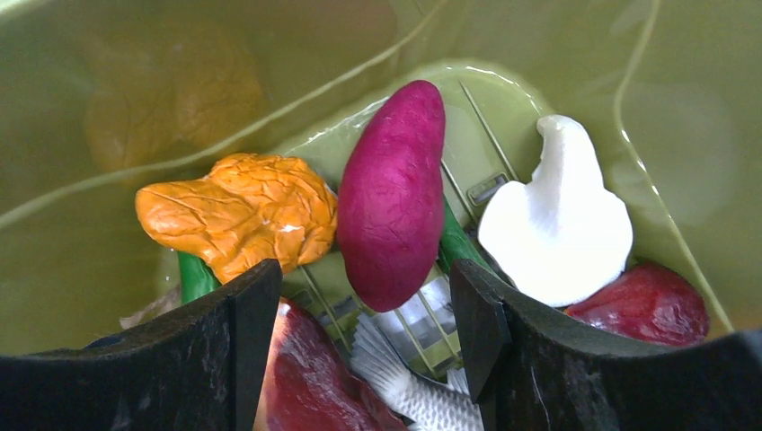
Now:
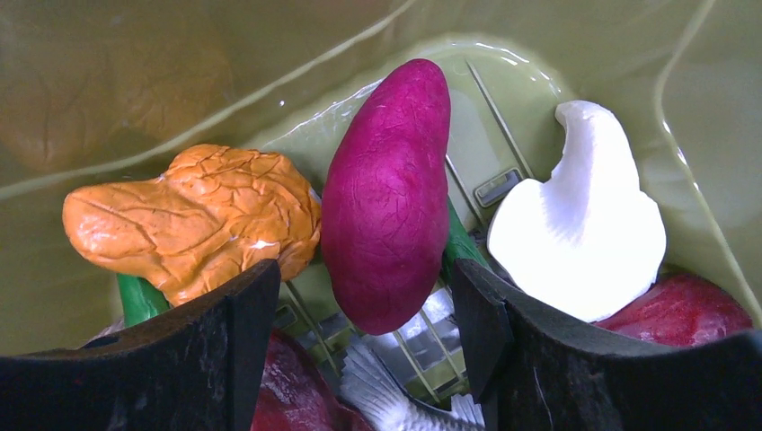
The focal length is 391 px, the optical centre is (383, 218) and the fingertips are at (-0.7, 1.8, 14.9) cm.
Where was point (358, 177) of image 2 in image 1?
[369, 175]
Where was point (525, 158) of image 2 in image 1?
[510, 163]
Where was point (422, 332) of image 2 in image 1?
[423, 319]
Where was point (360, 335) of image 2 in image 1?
[368, 312]
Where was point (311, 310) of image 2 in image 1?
[325, 296]
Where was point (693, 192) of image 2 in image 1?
[651, 192]
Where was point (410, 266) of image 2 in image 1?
[411, 248]
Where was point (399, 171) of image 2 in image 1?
[402, 170]
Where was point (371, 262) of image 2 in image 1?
[378, 245]
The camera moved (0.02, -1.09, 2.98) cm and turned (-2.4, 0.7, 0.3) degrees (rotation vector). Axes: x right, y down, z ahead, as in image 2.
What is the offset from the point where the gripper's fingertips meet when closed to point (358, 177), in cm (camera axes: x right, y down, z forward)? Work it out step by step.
Same point in image 1: (369, 175)
Lens distortion: small
Corrected for the turn = (369, 175) rotated by (2.4, -0.7, -0.3) degrees = (364, 158)
Disparity in y = 158 - 177 = -19 px
Pixels from centre = 158 - 218 = -60 px
Depth = (focal length * move down - pixels from centre * move ahead) / disparity = (391 * (-1.09) - (-60) * 2.98) / (-19) = (-426.19 - (-178.8)) / (-19) = -247.39 / (-19) = 13.0 cm
Right of the camera = (x - centre x) * depth / focal length = (358 - 383) * 13.0 / 391 = -0.8 cm
Down from the camera = (y - centre y) * depth / focal length = (177 - 218) * 13.0 / 391 = -1.4 cm
Offset = (right, down, depth) - fingertips = (-0.8, -1.4, 13.0) - (-0.7, 1.8, 14.9) = (-0.1, -3.2, -1.9) cm
Would the fingertips close on that exact spot? no
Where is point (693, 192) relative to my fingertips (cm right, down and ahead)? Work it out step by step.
Same point in image 1: (651, 192)
Lens distortion: small
Corrected for the turn = (651, 192) rotated by (2.4, -0.7, -0.3) degrees = (645, 174)
Disparity in x = 645 - 693 = -48 px
Pixels from centre = 645 - 383 = 262 px
Depth = (focal length * move right - pixels from centre * move ahead) / disparity = (391 * 0.02 - 262 * 2.98) / (-48) = (7.82 - 780.76) / (-48) = -772.94 / (-48) = 16.1 cm
Right of the camera = (x - centre x) * depth / focal length = (693 - 383) * 16.1 / 391 = 12.8 cm
Down from the camera = (y - centre y) * depth / focal length = (192 - 218) * 16.1 / 391 = -1.1 cm
Offset = (right, down, depth) - fingertips = (12.8, -1.1, 16.1) - (-0.7, 1.8, 14.9) = (13.5, -2.9, 1.2) cm
Would the fingertips close on that exact spot? no
